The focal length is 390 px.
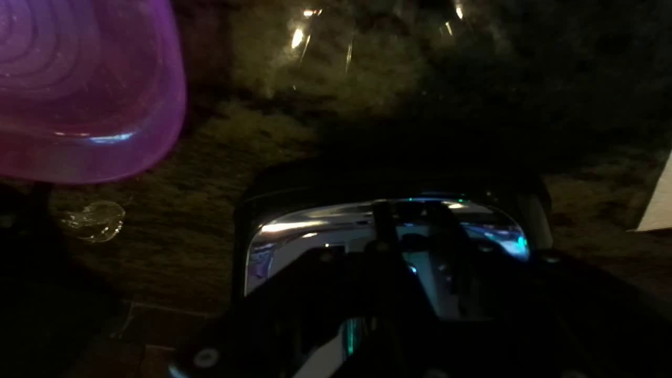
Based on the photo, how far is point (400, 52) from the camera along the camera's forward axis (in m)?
0.154

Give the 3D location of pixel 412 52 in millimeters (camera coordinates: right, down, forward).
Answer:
(30, -55, 154)

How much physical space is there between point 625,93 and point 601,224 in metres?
0.136

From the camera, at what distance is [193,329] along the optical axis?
524 mm

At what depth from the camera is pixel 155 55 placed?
0.465 ft

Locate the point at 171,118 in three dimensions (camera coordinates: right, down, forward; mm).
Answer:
(-62, -26, 142)

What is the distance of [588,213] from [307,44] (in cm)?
22.2

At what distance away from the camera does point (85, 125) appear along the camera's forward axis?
7.08 inches

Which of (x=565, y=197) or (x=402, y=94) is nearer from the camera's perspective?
(x=402, y=94)

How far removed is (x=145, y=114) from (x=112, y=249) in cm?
23.3

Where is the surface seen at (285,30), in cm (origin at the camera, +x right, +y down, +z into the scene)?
(-2.0, -6.1, 14.8)

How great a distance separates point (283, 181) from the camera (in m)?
0.201

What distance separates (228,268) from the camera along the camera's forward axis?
0.373 meters

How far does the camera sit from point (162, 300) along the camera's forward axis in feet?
1.580

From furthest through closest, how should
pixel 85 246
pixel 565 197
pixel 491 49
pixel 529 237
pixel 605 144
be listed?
pixel 85 246, pixel 565 197, pixel 605 144, pixel 529 237, pixel 491 49

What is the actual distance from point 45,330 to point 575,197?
53.0 cm

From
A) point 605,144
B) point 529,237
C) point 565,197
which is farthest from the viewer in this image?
point 565,197

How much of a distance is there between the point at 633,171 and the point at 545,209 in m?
0.073

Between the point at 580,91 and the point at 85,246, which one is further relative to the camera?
the point at 85,246

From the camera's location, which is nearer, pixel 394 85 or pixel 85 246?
pixel 394 85

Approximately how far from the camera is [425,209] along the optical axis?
17.7cm

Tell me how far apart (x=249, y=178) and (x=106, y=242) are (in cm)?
18.0

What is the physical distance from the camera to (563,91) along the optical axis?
16.8 cm
